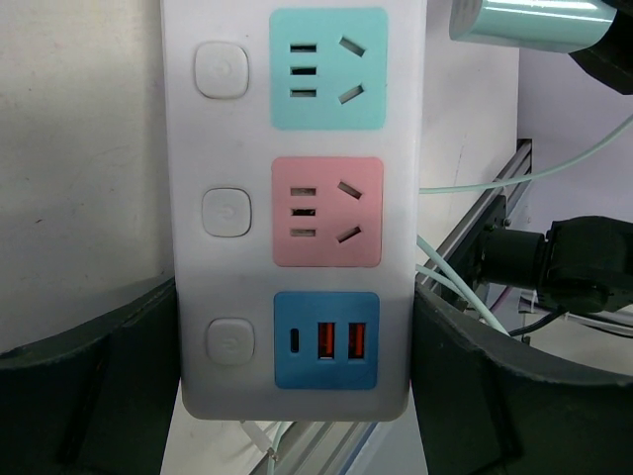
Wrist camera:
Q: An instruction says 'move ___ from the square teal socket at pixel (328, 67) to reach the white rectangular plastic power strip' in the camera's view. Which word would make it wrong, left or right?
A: right
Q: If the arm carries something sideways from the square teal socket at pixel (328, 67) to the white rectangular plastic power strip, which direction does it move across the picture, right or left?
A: left
